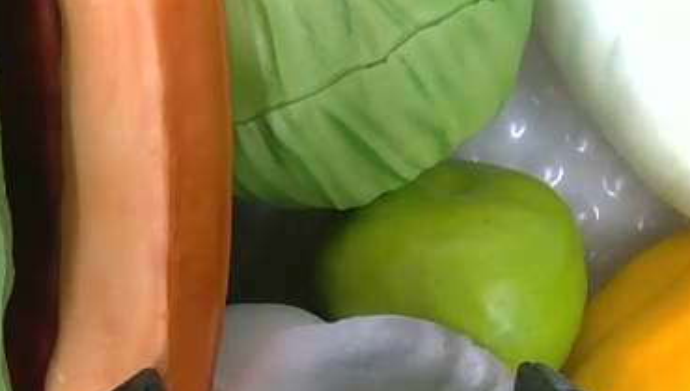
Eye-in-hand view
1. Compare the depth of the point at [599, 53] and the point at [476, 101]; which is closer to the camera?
point at [476, 101]
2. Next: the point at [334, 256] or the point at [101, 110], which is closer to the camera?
point at [101, 110]
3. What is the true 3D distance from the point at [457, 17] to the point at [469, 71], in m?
0.011
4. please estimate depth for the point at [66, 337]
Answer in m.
0.151
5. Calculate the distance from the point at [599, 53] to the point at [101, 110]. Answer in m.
0.124
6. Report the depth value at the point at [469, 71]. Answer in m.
0.167
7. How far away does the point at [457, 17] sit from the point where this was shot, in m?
0.163
